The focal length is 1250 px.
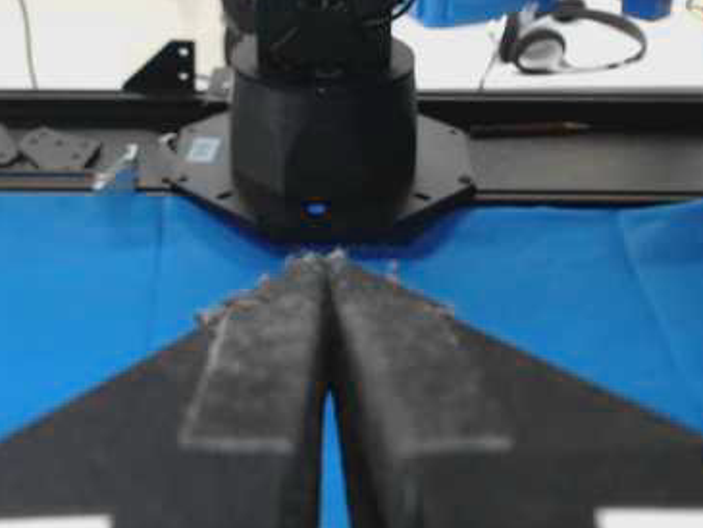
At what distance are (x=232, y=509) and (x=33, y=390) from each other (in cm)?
46.6

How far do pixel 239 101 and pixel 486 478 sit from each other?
57.5cm

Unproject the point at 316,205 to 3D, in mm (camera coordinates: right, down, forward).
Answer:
(-18, -30, 649)

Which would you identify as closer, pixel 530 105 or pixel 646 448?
pixel 646 448

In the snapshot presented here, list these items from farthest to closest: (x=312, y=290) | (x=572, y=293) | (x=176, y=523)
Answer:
1. (x=572, y=293)
2. (x=312, y=290)
3. (x=176, y=523)

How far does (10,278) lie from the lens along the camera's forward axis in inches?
23.84

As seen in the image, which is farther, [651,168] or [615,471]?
[651,168]

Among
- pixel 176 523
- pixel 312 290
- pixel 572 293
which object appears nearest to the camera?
pixel 176 523

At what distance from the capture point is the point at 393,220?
64.1cm

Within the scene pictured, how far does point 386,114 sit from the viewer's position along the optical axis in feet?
2.09

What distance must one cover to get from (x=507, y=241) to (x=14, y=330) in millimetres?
252

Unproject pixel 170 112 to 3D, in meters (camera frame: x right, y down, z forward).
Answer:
(-0.115, -0.096, 0.788)

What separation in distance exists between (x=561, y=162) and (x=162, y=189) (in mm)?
236

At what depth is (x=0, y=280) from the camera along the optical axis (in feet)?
1.98

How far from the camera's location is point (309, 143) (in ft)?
2.07

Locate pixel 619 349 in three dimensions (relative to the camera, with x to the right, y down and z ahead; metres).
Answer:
(0.120, 0.038, 0.567)

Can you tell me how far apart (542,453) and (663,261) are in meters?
0.57

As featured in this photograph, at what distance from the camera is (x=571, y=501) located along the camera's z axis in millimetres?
82

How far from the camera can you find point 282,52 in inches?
23.59

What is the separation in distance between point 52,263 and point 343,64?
0.17 m

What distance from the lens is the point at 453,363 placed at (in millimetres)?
111

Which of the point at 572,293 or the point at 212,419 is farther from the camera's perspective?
the point at 572,293

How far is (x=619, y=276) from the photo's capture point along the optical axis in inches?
24.55
